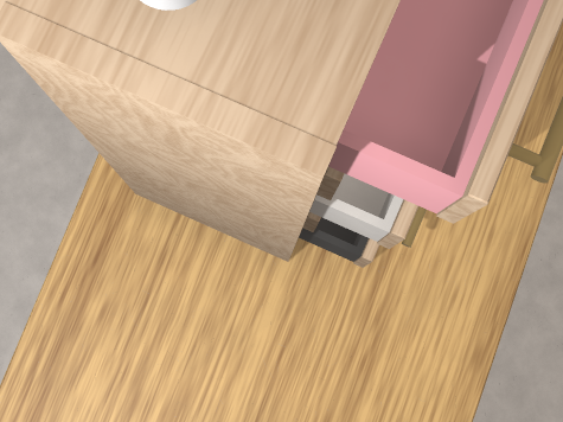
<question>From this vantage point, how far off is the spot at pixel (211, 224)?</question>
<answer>About 98.5 centimetres.</answer>
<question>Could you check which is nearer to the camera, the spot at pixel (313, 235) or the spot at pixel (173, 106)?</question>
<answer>The spot at pixel (173, 106).</answer>
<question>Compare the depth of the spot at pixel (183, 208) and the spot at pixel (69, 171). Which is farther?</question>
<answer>The spot at pixel (69, 171).</answer>
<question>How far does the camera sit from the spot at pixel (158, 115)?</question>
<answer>About 49.4 centimetres.</answer>
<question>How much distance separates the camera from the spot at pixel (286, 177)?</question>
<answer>About 50.7 centimetres.</answer>
